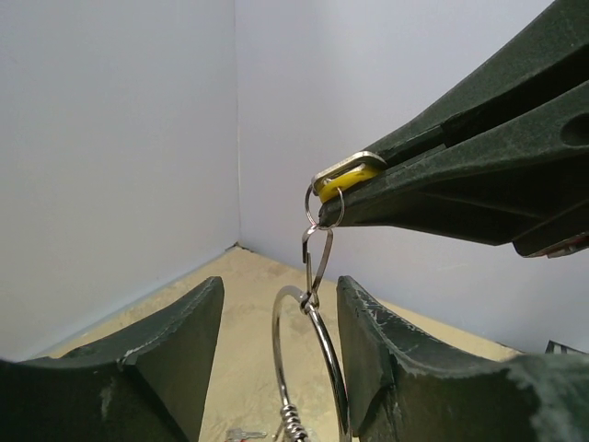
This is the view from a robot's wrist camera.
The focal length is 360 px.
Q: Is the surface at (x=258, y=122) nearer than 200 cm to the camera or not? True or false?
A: true
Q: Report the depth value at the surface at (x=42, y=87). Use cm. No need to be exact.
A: 52 cm
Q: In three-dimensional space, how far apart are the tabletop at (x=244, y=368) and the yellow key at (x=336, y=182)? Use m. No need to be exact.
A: 0.52 m
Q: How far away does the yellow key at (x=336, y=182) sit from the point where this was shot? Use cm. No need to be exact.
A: 12 cm
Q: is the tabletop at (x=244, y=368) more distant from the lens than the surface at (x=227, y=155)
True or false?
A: false
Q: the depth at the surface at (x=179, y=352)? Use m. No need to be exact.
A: 0.09 m
